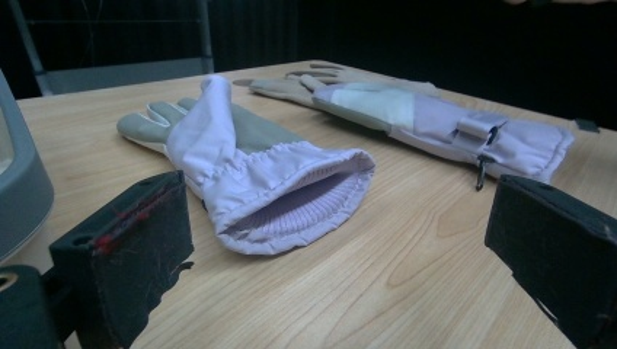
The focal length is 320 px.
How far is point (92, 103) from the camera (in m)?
0.394
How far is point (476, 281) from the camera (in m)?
0.174
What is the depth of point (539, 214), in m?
0.073
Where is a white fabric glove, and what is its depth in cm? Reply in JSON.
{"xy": [281, 188], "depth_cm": 17.5}
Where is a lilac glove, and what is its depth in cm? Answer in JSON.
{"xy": [512, 147], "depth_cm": 25.5}
